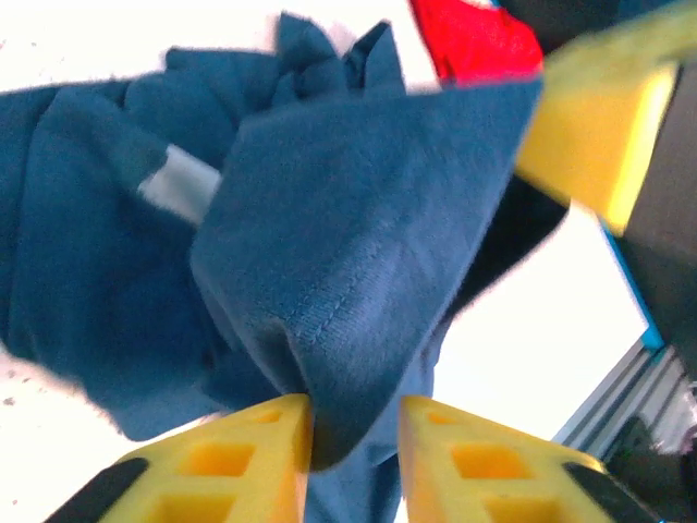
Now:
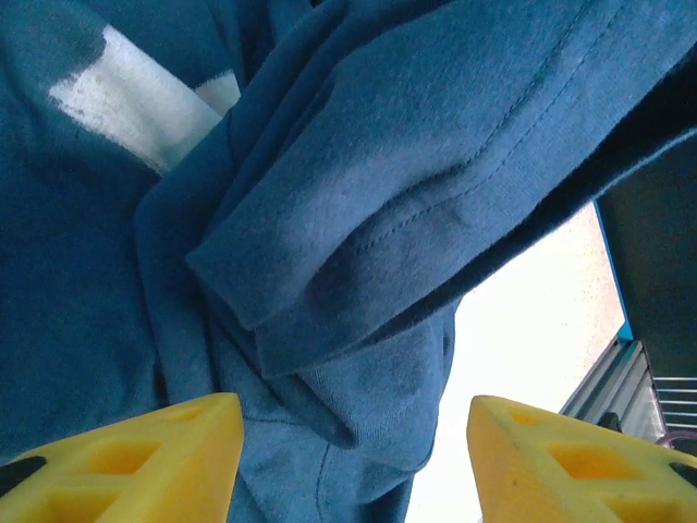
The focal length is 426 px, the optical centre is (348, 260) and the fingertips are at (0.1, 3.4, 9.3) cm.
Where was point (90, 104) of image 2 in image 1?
[160, 190]
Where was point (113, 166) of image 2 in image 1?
[174, 225]
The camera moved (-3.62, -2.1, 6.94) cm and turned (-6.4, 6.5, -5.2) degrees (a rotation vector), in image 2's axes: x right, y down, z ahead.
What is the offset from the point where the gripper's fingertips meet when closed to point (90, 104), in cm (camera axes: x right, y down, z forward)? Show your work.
Match in image 1: (160, 190)
Lens distortion: small
Corrected for the turn = (160, 190) rotated by (6.4, -6.5, 5.2) degrees = (103, 113)
Parallax in x = 103 - 90 = 13 px
Pixels from centre = 103 - 348 = -245 px
Depth = (focal length * move right - pixels from centre * move ahead) / parallax = (426 * (-3.62) - (-245) * 6.94) / 13 = (-1542.12 - (-1700.3)) / 13 = 158.18 / 13 = 12.2 cm
Right of the camera ≈ -7.5 cm
Down from the camera ≈ -4.6 cm
From the fingertips = (right, down, depth) - fingertips = (-7.5, -4.6, 12.2) - (0.1, 3.4, 9.3) = (-7.6, -8.0, 2.9) cm
Is that point where the fingertips would close? no
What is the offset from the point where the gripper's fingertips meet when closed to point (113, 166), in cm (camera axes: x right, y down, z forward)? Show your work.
Match in image 1: (174, 225)
Lens distortion: small
Corrected for the turn = (174, 225) rotated by (6.4, -6.5, 5.2) degrees = (117, 154)
Parallax in y = 154 - 166 = -12 px
Pixels from centre = 154 - 260 = -106 px
Depth = (focal length * move down - pixels from centre * move ahead) / parallax = (426 * (-2.1) - (-106) * 6.94) / (-12) = (-894.6 - (-735.64)) / (-12) = -158.96 / (-12) = 13.2 cm
Right of the camera = (x - centre x) * depth / focal length = (113 - 348) * 13.2 / 426 = -7.3 cm
Down from the camera = (y - centre y) * depth / focal length = (166 - 260) * 13.2 / 426 = -2.9 cm
From the fingertips = (right, down, depth) - fingertips = (-7.3, -2.9, 13.2) - (0.1, 3.4, 9.3) = (-7.4, -6.3, 3.9) cm
Is that point where the fingertips would close? no
